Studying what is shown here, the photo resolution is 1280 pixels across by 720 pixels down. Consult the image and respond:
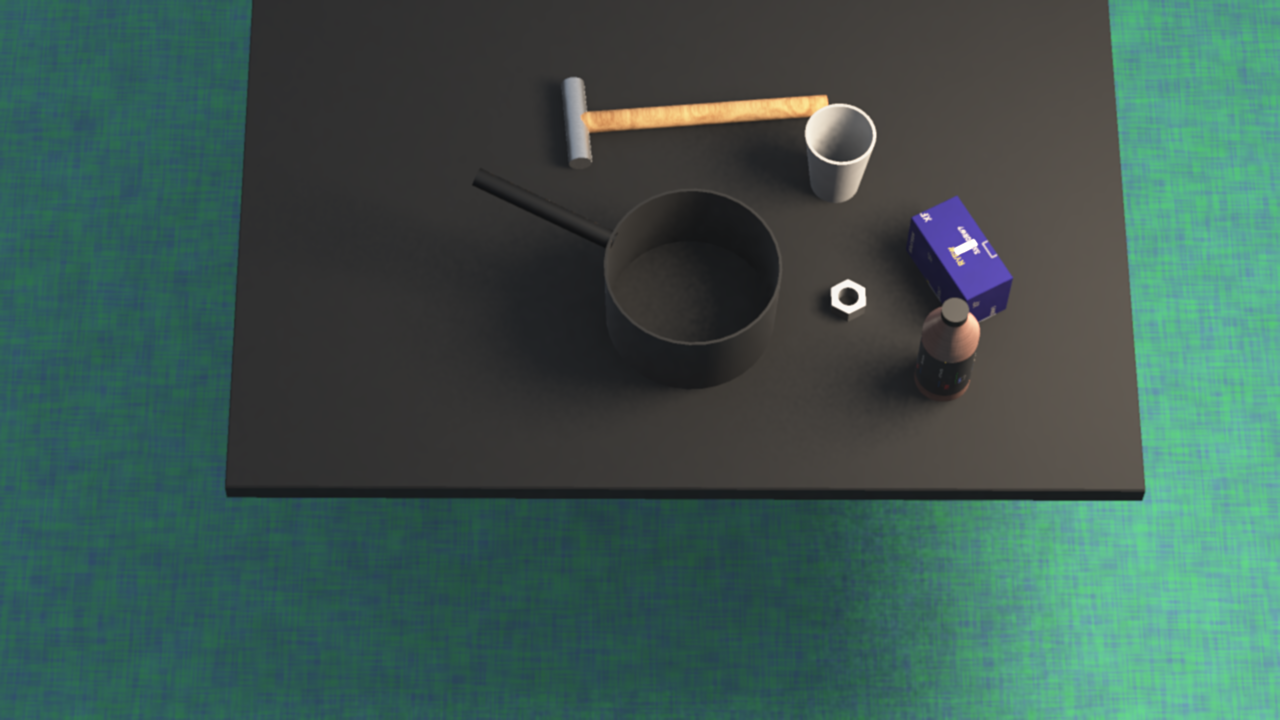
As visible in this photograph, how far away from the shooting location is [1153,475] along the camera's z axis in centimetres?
464.5

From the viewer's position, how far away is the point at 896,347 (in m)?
4.043

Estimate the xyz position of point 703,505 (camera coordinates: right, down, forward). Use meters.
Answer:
(0.083, 0.190, 4.615)

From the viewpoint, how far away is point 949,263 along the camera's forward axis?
4007 mm

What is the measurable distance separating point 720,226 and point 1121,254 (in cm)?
47.0

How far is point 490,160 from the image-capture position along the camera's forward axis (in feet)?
13.611

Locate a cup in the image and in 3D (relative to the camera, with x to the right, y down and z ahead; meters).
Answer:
(838, 150), at (0.232, -0.245, 4.132)

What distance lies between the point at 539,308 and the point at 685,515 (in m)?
0.633

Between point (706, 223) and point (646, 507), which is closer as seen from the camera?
point (706, 223)

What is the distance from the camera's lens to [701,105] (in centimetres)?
416.0

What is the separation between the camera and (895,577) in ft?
14.999

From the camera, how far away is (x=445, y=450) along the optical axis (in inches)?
156.45

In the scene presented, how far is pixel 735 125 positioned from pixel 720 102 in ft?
0.109

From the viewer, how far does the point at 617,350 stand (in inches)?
158.78

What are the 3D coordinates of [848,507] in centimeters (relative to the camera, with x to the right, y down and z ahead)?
(27.3, 19.3, 461.7)

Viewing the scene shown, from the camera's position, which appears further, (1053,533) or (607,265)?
(1053,533)

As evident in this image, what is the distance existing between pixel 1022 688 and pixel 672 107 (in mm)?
913

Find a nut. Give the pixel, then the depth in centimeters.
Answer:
[847,291], 406.4 centimeters
